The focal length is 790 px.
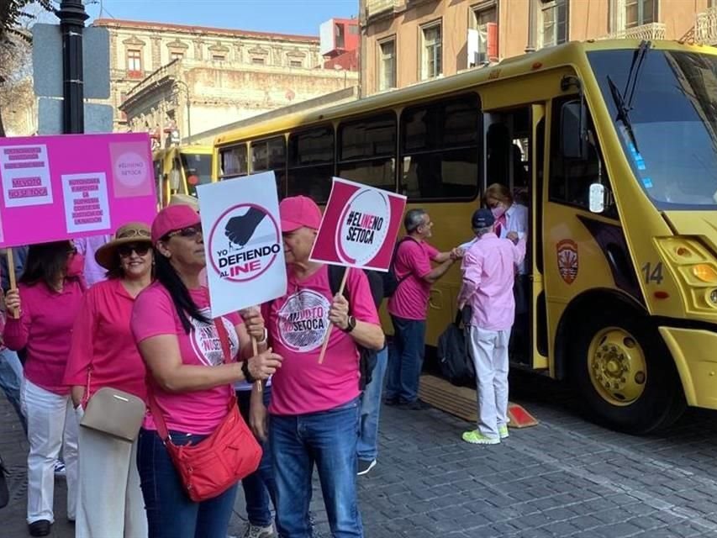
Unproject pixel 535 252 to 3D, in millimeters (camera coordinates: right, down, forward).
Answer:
(1534, -142, 6832)

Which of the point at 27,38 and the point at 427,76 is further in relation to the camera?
the point at 427,76

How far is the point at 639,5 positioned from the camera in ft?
71.1

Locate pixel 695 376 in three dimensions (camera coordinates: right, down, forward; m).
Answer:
(2.33, 0.74, 5.48)

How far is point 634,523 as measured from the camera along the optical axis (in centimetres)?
453

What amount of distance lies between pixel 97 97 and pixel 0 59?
444 inches

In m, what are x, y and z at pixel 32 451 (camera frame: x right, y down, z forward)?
(-1.82, 1.02, 4.37)

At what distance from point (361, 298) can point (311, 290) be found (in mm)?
219

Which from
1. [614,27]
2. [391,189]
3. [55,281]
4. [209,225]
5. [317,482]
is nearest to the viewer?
[209,225]

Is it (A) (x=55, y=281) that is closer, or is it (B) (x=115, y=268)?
(B) (x=115, y=268)

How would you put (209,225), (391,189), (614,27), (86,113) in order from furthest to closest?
(614,27) → (391,189) → (86,113) → (209,225)

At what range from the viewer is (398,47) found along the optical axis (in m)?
31.6

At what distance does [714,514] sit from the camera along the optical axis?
15.2 feet

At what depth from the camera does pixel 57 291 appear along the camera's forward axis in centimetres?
444

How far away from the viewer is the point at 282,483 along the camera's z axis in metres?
3.39

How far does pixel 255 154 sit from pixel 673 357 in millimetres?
7985

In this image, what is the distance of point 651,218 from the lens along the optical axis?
5749 millimetres

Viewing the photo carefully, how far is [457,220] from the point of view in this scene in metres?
7.88

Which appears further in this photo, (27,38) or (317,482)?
(27,38)

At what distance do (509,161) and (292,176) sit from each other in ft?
13.8

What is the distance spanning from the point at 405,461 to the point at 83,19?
446cm

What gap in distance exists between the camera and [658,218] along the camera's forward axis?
225 inches

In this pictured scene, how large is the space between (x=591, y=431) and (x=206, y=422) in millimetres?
4295
